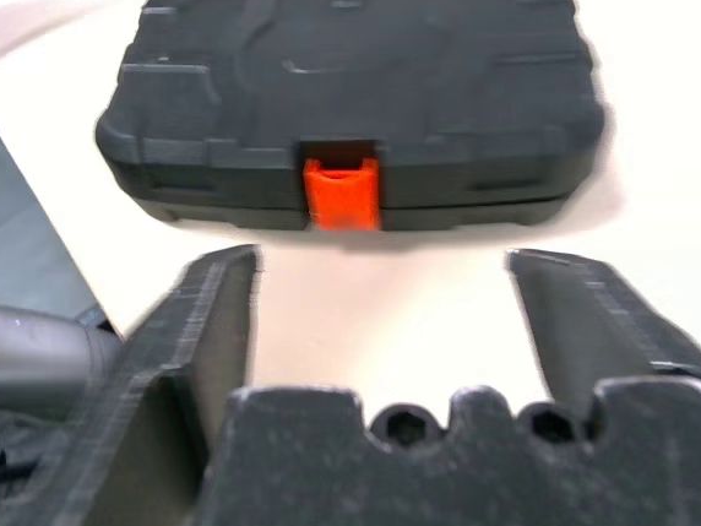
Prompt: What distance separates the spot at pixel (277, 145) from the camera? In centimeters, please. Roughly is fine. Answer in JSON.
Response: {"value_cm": 20}

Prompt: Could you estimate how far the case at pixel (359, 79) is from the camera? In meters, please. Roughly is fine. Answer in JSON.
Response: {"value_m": 0.22}

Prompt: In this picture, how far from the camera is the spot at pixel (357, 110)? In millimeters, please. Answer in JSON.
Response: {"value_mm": 212}

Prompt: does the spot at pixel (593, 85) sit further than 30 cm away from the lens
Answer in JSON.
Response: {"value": false}

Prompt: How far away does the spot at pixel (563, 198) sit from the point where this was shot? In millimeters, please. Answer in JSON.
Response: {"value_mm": 217}

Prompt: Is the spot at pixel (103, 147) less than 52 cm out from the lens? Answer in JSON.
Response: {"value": true}

